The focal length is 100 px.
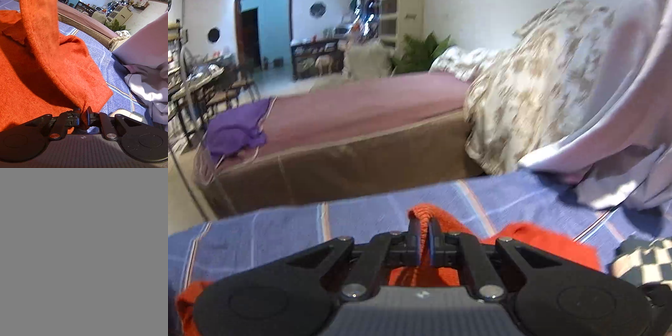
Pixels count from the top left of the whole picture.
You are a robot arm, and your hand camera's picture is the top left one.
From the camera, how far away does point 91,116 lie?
0.099 meters

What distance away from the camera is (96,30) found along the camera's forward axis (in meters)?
0.751

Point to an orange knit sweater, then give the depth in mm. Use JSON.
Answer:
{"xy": [12, 80], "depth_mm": 128}

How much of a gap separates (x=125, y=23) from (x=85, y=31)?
1.606 meters

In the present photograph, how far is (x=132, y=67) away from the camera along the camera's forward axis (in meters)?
0.354

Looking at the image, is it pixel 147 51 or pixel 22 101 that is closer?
pixel 22 101

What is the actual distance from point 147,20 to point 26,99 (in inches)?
76.38

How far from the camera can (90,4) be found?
325.7 cm

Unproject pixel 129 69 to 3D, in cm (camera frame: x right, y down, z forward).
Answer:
(19.2, -6.3, 36.9)

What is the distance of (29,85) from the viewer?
0.145 m

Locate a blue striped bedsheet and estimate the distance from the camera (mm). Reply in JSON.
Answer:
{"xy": [114, 76], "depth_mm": 327}

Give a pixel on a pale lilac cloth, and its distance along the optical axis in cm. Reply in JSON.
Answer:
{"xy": [154, 54], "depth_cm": 24.0}

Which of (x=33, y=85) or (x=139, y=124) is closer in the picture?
(x=139, y=124)

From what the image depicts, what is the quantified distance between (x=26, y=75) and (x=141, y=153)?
0.182 metres

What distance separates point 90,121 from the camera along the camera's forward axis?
0.306 feet

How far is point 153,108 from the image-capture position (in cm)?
32.8

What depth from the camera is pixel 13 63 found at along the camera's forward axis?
139 mm

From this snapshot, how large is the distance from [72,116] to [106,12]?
153.48 inches

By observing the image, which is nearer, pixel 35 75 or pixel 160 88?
pixel 35 75

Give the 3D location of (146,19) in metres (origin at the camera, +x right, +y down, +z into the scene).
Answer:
(1.109, -1.175, 1.161)
